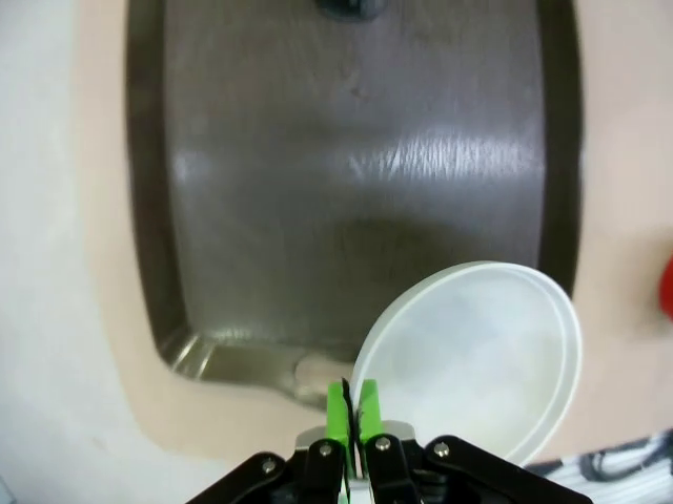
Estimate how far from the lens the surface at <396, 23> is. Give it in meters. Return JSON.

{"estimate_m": 0.191}

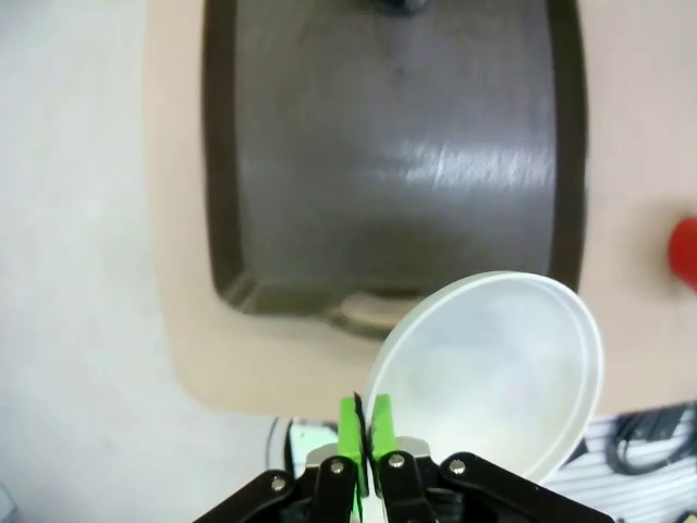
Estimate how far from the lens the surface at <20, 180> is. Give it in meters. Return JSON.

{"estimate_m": 0.337}

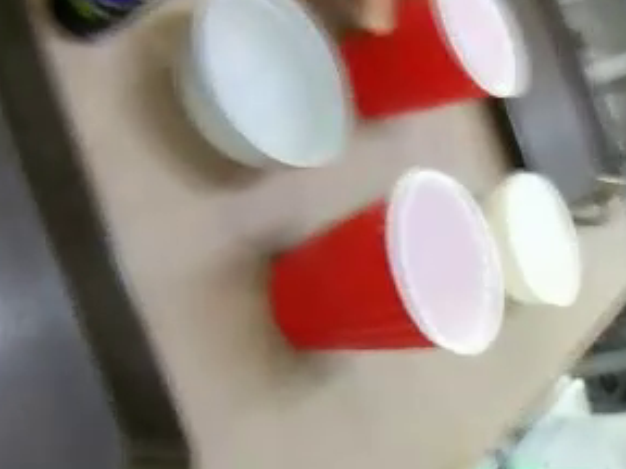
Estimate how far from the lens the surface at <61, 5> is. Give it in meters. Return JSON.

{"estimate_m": 0.391}

